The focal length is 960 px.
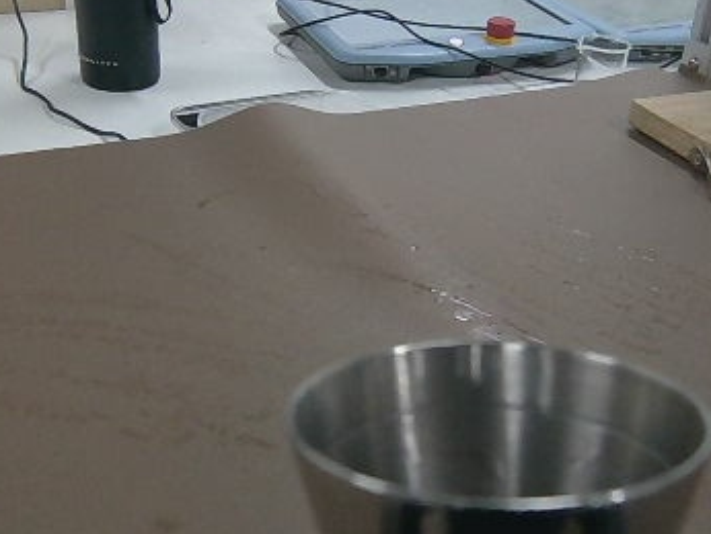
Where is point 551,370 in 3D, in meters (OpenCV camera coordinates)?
(0.040, 0.021, 0.194)

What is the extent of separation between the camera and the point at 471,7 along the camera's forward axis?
1055 mm

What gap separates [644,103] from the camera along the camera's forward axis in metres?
0.57

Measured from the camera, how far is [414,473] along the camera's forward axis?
188 millimetres

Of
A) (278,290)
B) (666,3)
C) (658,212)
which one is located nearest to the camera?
(278,290)

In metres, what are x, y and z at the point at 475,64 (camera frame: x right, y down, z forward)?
(0.119, -0.201, 0.934)

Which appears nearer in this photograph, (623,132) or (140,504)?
(140,504)

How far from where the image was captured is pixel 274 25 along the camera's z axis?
1.06m

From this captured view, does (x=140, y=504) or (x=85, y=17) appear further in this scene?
(x=85, y=17)

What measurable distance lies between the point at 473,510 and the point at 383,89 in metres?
0.79

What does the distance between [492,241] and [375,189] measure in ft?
0.24

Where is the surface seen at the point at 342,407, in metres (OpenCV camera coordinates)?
(-0.002, 0.027, 0.185)

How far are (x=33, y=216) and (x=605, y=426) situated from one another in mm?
331

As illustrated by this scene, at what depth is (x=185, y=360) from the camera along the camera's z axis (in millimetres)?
363

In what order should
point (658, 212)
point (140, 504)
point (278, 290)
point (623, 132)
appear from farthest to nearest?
1. point (623, 132)
2. point (658, 212)
3. point (278, 290)
4. point (140, 504)

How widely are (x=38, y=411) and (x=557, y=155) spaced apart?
0.33 meters

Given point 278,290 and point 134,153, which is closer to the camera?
point 278,290

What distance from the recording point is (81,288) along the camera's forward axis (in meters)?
0.40

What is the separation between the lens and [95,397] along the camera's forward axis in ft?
1.12

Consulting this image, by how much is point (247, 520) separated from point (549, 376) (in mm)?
137

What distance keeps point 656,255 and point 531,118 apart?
167 millimetres

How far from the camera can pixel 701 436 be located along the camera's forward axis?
7.10 inches

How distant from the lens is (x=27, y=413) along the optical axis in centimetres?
33.3
